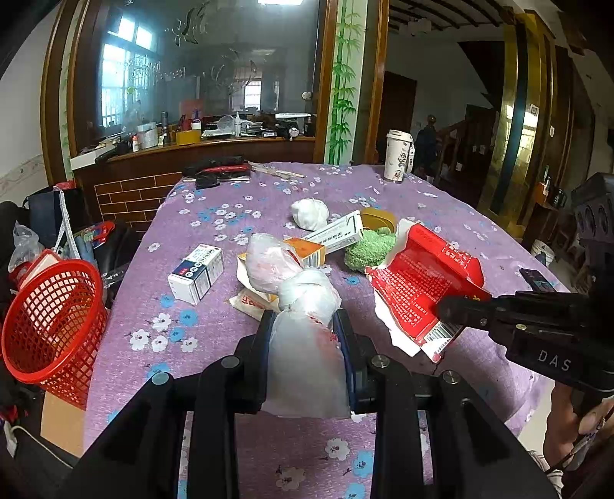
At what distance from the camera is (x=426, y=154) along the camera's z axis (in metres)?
2.684

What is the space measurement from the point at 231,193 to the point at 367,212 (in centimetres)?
34.7

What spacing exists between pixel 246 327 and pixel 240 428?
111 mm

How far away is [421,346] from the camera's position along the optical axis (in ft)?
0.453

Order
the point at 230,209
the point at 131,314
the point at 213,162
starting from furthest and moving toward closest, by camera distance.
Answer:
the point at 213,162, the point at 230,209, the point at 131,314

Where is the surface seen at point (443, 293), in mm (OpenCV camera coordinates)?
(97, 26, 144)

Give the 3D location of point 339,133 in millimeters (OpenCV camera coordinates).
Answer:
(174, -623, 1084)

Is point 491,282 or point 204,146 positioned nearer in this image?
point 491,282

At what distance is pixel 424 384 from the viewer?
0.219 feet

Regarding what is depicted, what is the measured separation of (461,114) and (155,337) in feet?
18.458

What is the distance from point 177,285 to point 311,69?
3.651 feet

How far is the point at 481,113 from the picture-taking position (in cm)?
294.5

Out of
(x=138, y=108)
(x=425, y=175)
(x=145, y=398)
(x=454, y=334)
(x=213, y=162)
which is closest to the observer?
(x=145, y=398)

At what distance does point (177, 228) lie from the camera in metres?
0.389

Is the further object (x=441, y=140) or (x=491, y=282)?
(x=441, y=140)

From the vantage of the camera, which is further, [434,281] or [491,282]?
[491,282]

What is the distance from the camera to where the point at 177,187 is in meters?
0.554

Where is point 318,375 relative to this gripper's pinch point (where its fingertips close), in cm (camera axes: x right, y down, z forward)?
(0.5, 1.2, -4.8)

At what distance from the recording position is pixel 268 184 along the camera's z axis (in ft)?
2.000

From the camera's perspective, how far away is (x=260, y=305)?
239 mm

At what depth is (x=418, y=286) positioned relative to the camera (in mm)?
157

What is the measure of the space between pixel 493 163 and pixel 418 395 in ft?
7.892

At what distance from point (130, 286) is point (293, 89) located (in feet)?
3.498

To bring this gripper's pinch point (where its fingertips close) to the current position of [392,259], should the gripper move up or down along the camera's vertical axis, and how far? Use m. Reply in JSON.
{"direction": "up", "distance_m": 0.032}

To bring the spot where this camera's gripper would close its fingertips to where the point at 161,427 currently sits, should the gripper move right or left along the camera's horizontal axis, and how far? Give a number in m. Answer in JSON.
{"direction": "left", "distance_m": 0.041}

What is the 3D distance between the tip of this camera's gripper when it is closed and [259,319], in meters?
0.131

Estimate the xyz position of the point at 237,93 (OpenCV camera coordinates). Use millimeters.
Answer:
(-309, -739, 857)
